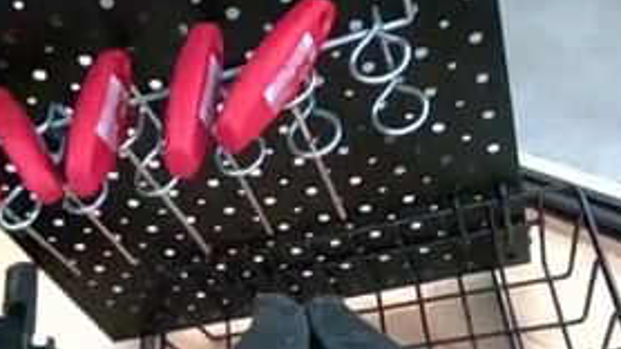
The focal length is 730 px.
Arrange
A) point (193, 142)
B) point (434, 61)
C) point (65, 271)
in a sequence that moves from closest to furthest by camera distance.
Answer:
1. point (193, 142)
2. point (434, 61)
3. point (65, 271)

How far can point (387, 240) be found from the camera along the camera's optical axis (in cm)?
43.3

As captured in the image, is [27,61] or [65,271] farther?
[65,271]

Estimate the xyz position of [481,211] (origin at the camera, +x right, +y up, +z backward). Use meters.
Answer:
(0.093, -0.021, -0.413)

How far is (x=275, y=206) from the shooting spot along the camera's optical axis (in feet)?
1.34

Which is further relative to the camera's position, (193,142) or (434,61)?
(434,61)

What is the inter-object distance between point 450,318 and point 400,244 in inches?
3.46

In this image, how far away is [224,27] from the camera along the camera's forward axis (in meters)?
0.31

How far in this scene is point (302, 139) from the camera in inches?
14.60

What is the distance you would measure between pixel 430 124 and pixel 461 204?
64 mm

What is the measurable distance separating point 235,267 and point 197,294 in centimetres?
3.8

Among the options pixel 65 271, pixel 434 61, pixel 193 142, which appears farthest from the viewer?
pixel 65 271

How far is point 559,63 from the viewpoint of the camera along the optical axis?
1.70m

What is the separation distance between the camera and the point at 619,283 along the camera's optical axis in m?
0.48

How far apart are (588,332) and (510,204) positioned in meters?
0.12

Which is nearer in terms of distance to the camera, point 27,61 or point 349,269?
point 27,61

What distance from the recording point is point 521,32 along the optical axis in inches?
70.58

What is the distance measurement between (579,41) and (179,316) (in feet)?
4.84

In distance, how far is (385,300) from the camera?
511mm

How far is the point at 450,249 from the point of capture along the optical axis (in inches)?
17.31

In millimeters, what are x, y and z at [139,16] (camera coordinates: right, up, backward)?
(-74, 68, -308)

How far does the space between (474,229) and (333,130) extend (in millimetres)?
114

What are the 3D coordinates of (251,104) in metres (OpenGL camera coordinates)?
(-0.023, 0.027, -0.279)
